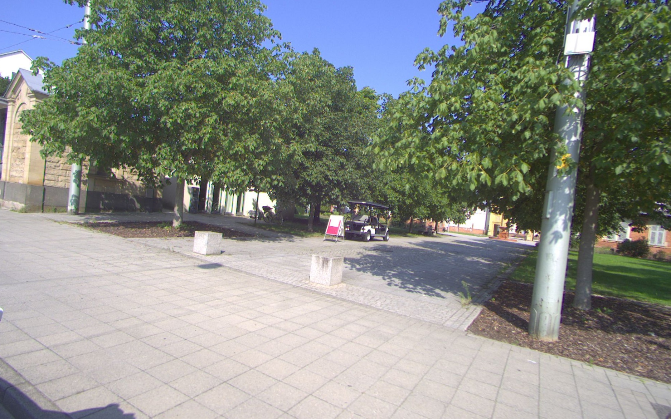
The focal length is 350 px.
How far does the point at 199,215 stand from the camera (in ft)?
68.3

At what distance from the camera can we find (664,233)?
1481 inches

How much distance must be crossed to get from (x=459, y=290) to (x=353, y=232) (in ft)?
31.4

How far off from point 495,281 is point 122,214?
15.8 meters

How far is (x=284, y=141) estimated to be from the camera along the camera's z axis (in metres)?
12.0

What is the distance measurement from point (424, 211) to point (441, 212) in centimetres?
165

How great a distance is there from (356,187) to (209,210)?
9867 mm

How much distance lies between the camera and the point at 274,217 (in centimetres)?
2194

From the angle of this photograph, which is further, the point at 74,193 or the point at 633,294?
the point at 74,193

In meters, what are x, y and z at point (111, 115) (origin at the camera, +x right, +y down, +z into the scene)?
(-6.00, -2.42, 9.51)

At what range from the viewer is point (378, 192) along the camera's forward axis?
23048 mm

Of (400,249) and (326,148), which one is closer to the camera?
(400,249)

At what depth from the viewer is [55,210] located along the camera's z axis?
14222 millimetres

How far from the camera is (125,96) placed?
8858 mm

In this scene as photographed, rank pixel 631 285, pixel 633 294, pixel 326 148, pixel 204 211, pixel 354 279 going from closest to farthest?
pixel 354 279
pixel 633 294
pixel 631 285
pixel 326 148
pixel 204 211

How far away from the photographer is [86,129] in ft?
29.7

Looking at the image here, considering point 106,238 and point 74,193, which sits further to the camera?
point 74,193

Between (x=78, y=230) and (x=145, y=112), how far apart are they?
3.99 metres

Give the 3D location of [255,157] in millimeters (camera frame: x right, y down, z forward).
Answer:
(-2541, -1590, 11245)

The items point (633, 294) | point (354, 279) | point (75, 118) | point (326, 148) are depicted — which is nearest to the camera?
point (354, 279)

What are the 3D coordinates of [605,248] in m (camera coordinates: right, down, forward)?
(29.62, 4.12, 38.68)

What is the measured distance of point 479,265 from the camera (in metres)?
12.7

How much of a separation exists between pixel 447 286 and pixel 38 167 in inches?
610
